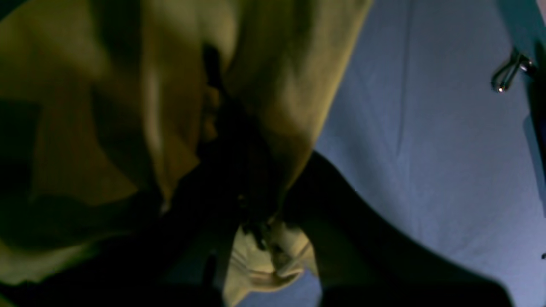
- camera range to the t-shirt at (x=128, y=107) (m): 0.121
- pixel (x=473, y=74) or pixel (x=44, y=23) nearer camera: pixel (x=44, y=23)
- pixel (x=181, y=18)/pixel (x=447, y=246) farther from lens: pixel (x=447, y=246)
- lens-to-pixel (x=395, y=47) distance (m): 0.166
- line length pixel (x=181, y=18) to the t-shirt at (x=128, y=107) (m): 0.052
- Distance (pixel (x=38, y=20), pixel (x=406, y=143)) (m): 0.229
- farther of pixel (x=38, y=20) and pixel (x=406, y=143): pixel (x=406, y=143)
- Euclidean distance pixel (x=447, y=246) to pixel (x=473, y=74) (m): 0.147
